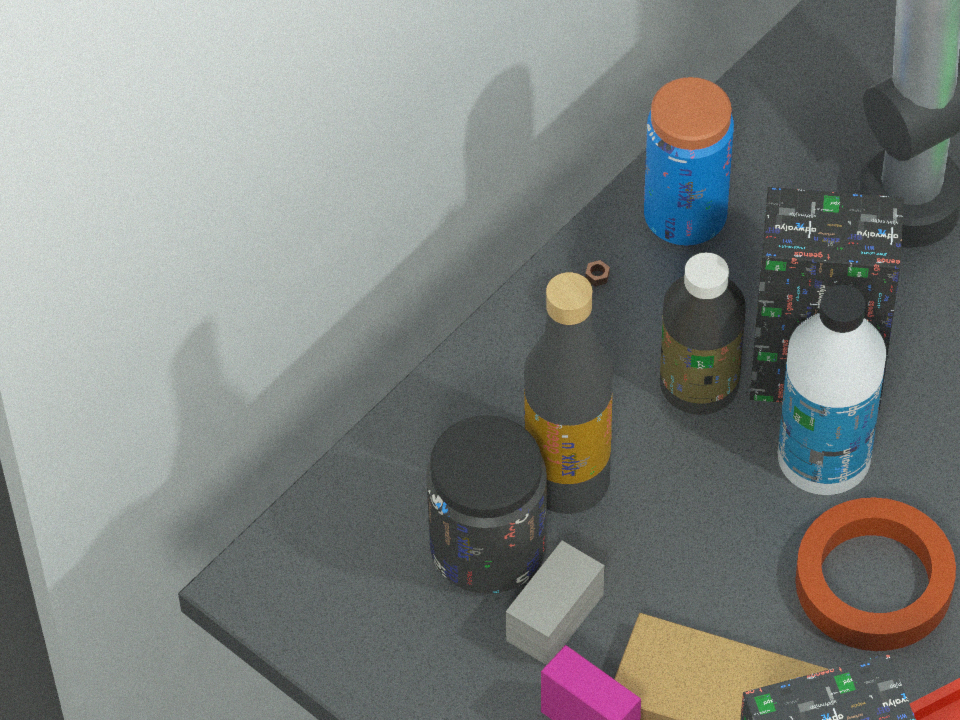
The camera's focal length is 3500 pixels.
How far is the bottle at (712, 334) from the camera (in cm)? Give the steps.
Real size ≈ 5.6 cm
Endpoints: (662, 331), (743, 336)
Apparent size = √((743 − 662)² + (336 − 331)²) = 81 px
Depth = focal length × real size / apparent size = 3500 × 5.6 / 81 = 242.0 cm
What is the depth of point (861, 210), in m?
2.383
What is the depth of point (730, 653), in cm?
237.4
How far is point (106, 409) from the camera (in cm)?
251.3
